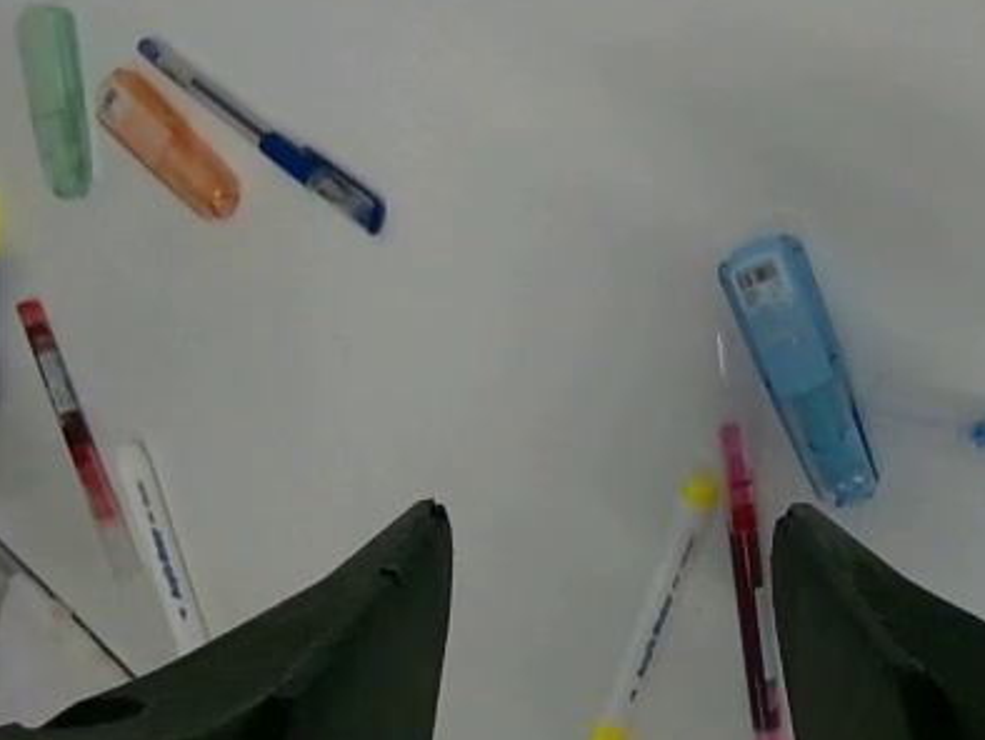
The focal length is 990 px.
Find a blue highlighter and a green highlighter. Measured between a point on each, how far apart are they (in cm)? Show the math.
Blue highlighter: at (766, 278), depth ≈ 29.9 cm
Green highlighter: at (48, 36), depth ≈ 43.2 cm
Offset across the image ≈ 32.3 cm
Depth offset = 43.2 − 29.9 = 13.3 cm
Straight-line distance = √(offset across the image² + depth offset²) = √(32.3² + 13.3²) = 34.9 cm
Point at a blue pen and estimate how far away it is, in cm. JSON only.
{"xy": [298, 161], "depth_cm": 38.0}
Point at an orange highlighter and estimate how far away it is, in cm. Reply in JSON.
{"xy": [131, 111], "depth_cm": 41.1}
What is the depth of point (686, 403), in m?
0.325
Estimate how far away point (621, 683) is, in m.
0.343
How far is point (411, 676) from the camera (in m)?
0.117
